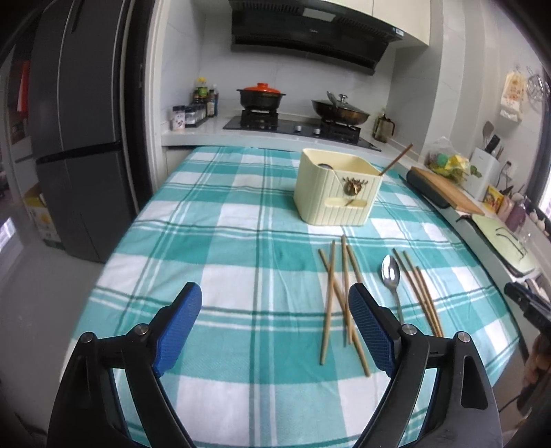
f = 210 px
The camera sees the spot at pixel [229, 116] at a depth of 44.7 in.
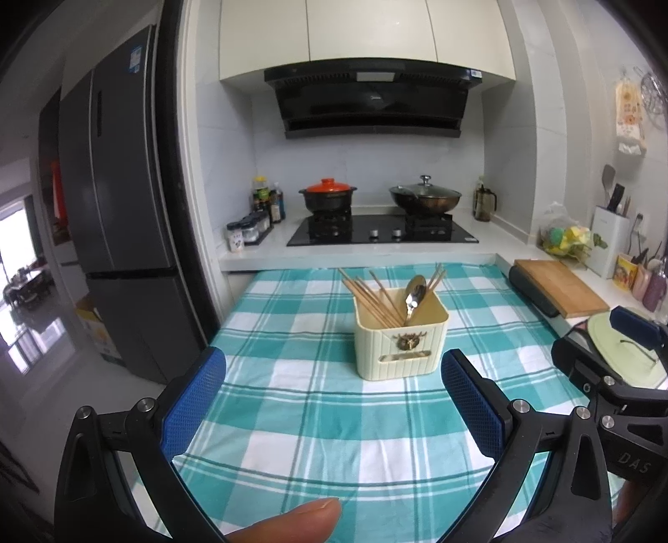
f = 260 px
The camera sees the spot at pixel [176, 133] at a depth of 24.2 in.
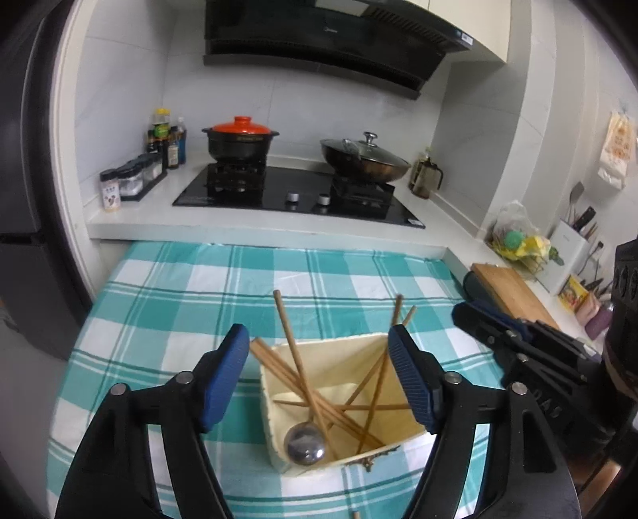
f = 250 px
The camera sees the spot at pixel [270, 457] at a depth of 8.6 in.
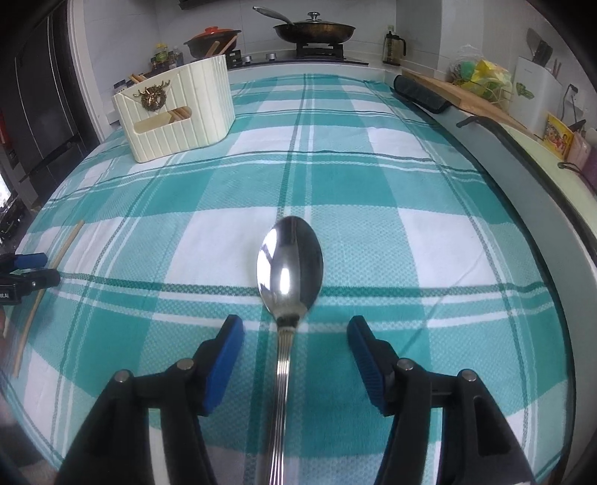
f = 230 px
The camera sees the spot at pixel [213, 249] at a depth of 6.3 in.
